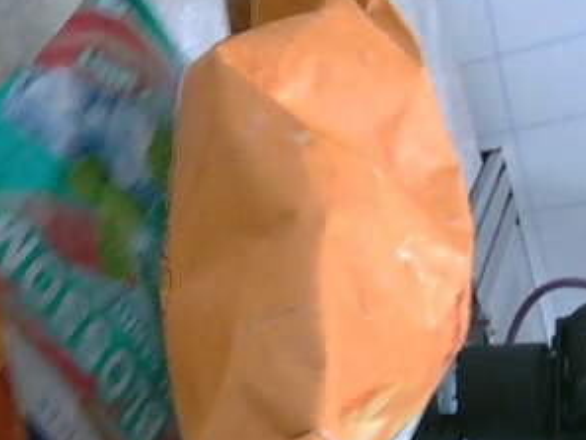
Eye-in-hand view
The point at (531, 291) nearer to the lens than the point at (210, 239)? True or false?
False.
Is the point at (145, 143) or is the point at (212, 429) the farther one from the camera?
point at (145, 143)
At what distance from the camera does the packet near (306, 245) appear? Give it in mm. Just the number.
72
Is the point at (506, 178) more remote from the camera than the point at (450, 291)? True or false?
True.
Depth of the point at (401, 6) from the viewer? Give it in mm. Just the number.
535
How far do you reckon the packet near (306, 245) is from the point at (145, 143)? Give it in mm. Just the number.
114
